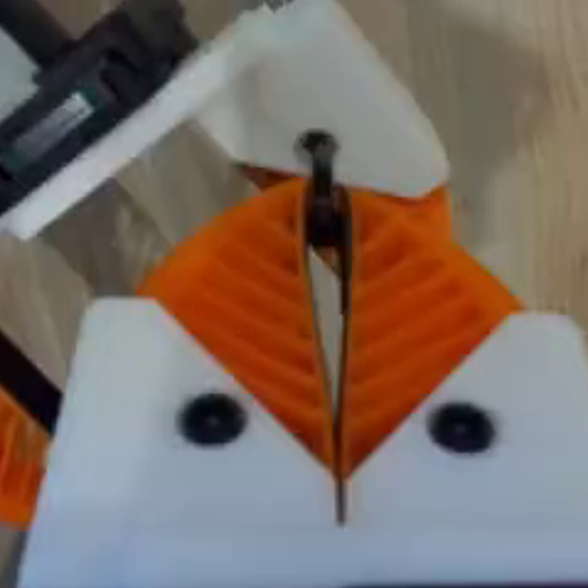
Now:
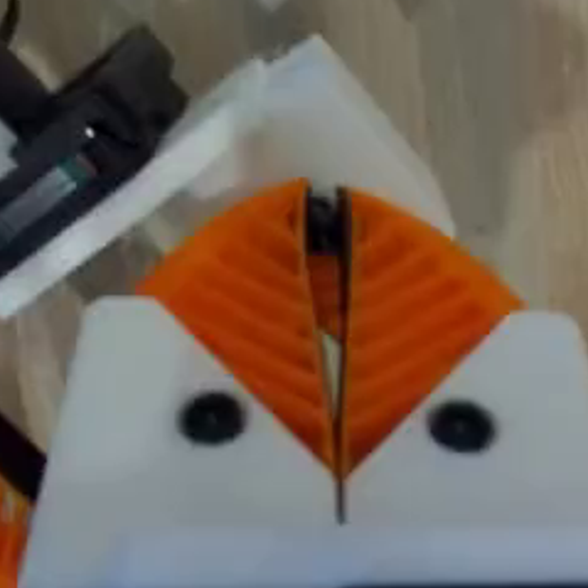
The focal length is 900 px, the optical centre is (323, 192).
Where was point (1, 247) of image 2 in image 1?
[23, 167]
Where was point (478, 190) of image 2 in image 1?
[465, 164]
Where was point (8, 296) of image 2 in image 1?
[30, 216]
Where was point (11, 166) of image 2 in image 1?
[32, 90]
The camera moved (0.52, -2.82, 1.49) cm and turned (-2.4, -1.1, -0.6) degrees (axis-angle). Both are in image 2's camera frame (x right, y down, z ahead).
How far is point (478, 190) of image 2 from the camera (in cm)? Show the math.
Same point in image 1: (465, 164)
Lens distortion: small
With the camera's turn undone = (465, 164) rotated by (2.4, 1.1, 0.6) degrees = (484, 128)
Shift in y = 128 - 190 = -62 px
Pixels from centre = 128 - 192 = -64 px
Depth = (focal length * move down - pixels from centre * move ahead) / shift = (900 * (-2.82) - (-64) * 1.49) / (-62) = (-2538 - (-95.36)) / (-62) = -2442.64 / (-62) = 39.4 cm
